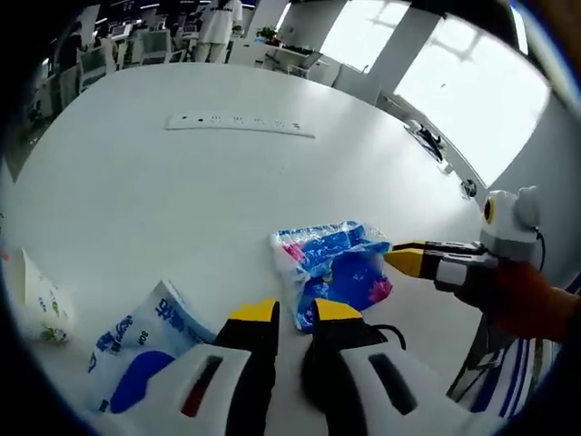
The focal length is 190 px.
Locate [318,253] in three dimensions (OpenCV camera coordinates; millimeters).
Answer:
(23, 39, 199)

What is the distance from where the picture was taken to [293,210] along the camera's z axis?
239mm

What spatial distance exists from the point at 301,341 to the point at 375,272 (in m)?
0.117

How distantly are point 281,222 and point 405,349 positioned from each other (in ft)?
0.762

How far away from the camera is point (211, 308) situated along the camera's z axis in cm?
14.0

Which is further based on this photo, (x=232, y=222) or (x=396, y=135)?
(x=396, y=135)

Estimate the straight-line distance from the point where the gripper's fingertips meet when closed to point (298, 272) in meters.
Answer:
0.047

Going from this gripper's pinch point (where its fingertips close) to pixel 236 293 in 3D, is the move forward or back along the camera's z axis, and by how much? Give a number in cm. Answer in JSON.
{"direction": "forward", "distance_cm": 3.2}

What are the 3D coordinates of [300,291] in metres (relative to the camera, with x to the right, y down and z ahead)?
(0.004, 0.065, 0.159)

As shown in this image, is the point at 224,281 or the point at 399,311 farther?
the point at 399,311

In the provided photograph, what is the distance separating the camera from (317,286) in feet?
0.584

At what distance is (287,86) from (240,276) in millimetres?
658

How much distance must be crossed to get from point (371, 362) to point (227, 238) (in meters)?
0.168

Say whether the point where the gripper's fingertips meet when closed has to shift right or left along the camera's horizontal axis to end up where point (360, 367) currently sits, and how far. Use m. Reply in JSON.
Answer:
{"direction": "right", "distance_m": 0.024}

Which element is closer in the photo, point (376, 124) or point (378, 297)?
point (378, 297)

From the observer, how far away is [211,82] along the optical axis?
41.1cm

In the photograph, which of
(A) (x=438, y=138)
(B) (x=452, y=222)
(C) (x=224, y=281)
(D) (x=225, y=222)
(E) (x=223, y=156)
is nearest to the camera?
(C) (x=224, y=281)

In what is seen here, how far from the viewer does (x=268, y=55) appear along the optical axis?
278.6cm

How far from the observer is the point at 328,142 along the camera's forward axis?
39.2 cm

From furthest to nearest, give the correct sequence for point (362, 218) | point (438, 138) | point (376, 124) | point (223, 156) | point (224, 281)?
1. point (438, 138)
2. point (376, 124)
3. point (362, 218)
4. point (223, 156)
5. point (224, 281)

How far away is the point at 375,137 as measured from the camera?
0.563 m

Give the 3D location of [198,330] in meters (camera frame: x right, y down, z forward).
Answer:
(-0.072, 0.084, 0.110)

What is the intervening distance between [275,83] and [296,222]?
590mm

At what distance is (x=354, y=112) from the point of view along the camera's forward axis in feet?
2.202

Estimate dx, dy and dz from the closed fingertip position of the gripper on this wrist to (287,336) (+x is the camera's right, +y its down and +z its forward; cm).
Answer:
(-0.5, 5.8, 2.4)

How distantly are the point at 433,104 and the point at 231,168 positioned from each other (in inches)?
104.13

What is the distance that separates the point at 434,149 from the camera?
1095mm
